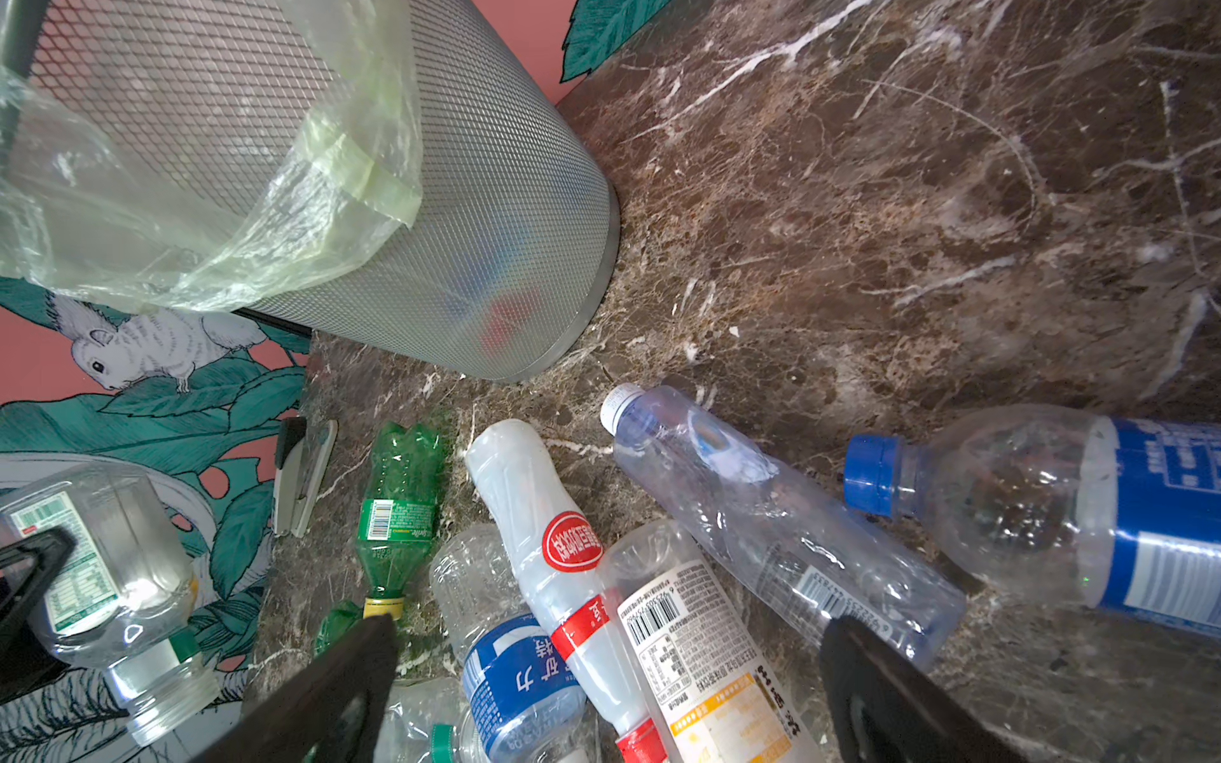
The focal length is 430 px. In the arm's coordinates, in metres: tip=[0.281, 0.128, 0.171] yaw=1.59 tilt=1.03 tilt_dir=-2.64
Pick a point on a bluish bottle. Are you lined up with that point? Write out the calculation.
Bluish bottle: pixel (760, 521)
Where the gripper would land if lowered vertically: (769, 615)
Gap right in the picture ≈ 0.005 m (measured in the arm's xy plane; from this camera angle, the point appears left of the landing spot)
Gap up in the picture ≈ 0.034 m
Picture right, in the arm's axes = (cos(yaw), sin(yaw)) = (cos(1.59), sin(1.59)) = (-0.019, 1.000)
Picture up, in the arm's axes = (-sin(yaw), cos(yaw)) = (-1.000, -0.019)
Move = gap right · picture right + gap up · picture up = 0.005 · (-0.019, 1.000) + 0.034 · (-1.000, -0.019) = (-0.034, 0.004) m
New position = tip + move = (0.281, 0.128) + (-0.034, 0.004) = (0.247, 0.132) m
Length of the move = √((-0.034)² + 0.004²) = 0.034 m
Lined up (within 0.02 m)? 0.034 ≥ 0.02, so no
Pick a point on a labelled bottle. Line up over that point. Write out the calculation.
Labelled bottle: pixel (687, 648)
Where the gripper would land if lowered vertically: (769, 615)
Gap right in the picture ≈ -0.035 m
Gap up in the picture ≈ -0.012 m
Picture right, in the arm's axes = (cos(yaw), sin(yaw)) = (cos(1.59), sin(1.59)) = (-0.019, 1.000)
Picture up, in the arm's axes = (-sin(yaw), cos(yaw)) = (-1.000, -0.019)
Move = gap right · picture right + gap up · picture up = -0.035 · (-0.019, 1.000) + (-0.012) · (-1.000, -0.019) = (0.013, -0.035) m
New position = tip + move = (0.281, 0.128) + (0.013, -0.035) = (0.294, 0.093) m
Length of the move = √(0.013² + (-0.035)²) = 0.037 m
Lined up before the move (within 0.02 m)? 0.037 ≥ 0.02, so no
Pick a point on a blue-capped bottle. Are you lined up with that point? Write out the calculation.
Blue-capped bottle: pixel (1023, 510)
Where the gripper would land if lowered vertically: (769, 615)
Gap right in the picture ≈ 0.087 m
Gap up in the picture ≈ 0.030 m
Picture right, in the arm's axes = (cos(yaw), sin(yaw)) = (cos(1.59), sin(1.59)) = (-0.019, 1.000)
Picture up, in the arm's axes = (-sin(yaw), cos(yaw)) = (-1.000, -0.019)
Move = gap right · picture right + gap up · picture up = 0.087 · (-0.019, 1.000) + 0.030 · (-1.000, -0.019) = (-0.032, 0.086) m
New position = tip + move = (0.281, 0.128) + (-0.032, 0.086) = (0.249, 0.214) m
Length of the move = √((-0.032)² + 0.086²) = 0.092 m
Lined up (within 0.02 m)? 0.092 ≥ 0.02, so no
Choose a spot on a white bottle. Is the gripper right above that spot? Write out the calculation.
White bottle: pixel (542, 529)
Where the gripper would land if lowered vertically: (769, 615)
Gap right in the picture ≈ -0.124 m
Gap up in the picture ≈ 0.041 m
Picture right, in the arm's axes = (cos(yaw), sin(yaw)) = (cos(1.59), sin(1.59)) = (-0.019, 1.000)
Picture up, in the arm's axes = (-sin(yaw), cos(yaw)) = (-1.000, -0.019)
Move = gap right · picture right + gap up · picture up = -0.124 · (-0.019, 1.000) + 0.041 · (-1.000, -0.019) = (-0.039, -0.125) m
New position = tip + move = (0.281, 0.128) + (-0.039, -0.125) = (0.242, 0.003) m
Length of the move = √((-0.039)² + (-0.125)²) = 0.131 m
Lined up (within 0.02 m)? 0.131 ≥ 0.02, so no
